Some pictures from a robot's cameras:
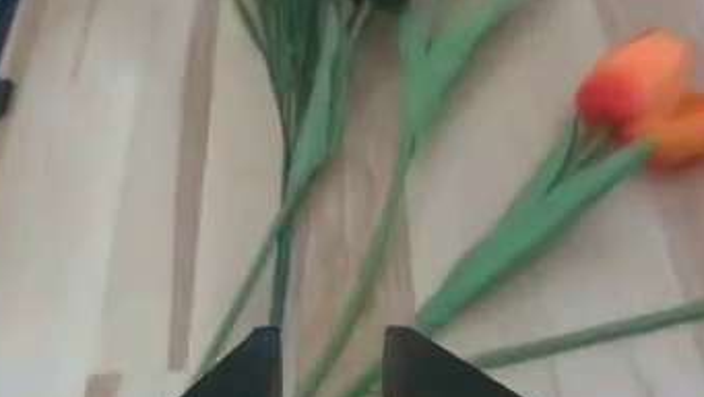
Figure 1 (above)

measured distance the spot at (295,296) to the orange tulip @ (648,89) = 14.5 centimeters.
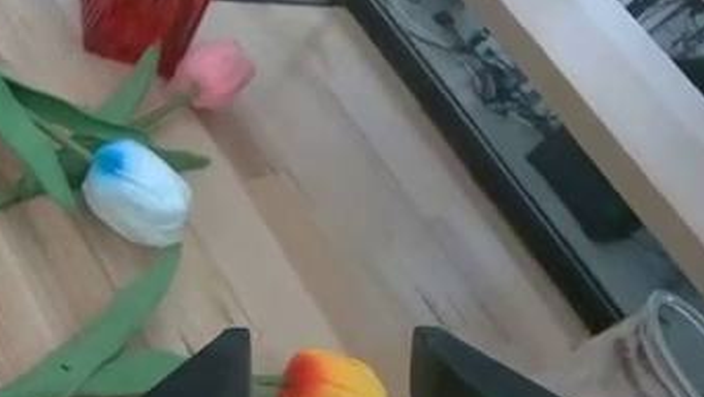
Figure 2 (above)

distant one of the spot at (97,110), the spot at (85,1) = The spot at (85,1).
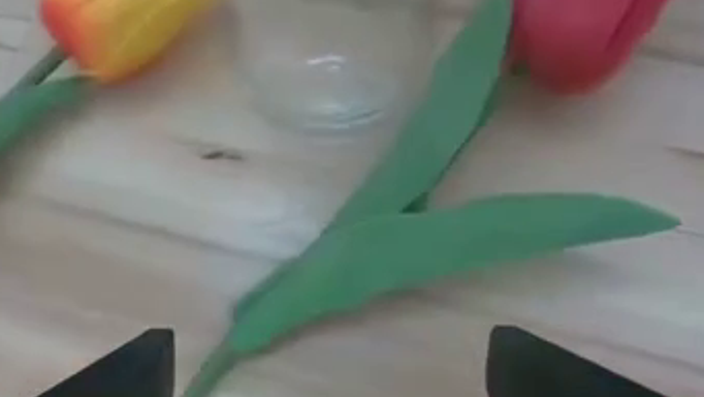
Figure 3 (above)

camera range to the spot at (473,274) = 16.5 centimeters.
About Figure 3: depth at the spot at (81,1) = 15.8 centimeters.
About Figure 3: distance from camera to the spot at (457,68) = 15.3 centimeters.
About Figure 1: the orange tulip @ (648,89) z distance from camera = 24.5 centimeters.
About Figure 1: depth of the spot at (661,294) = 23.5 centimeters.
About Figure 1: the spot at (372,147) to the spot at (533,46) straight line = 8.2 centimeters.
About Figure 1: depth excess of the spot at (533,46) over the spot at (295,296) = 4.4 centimeters.
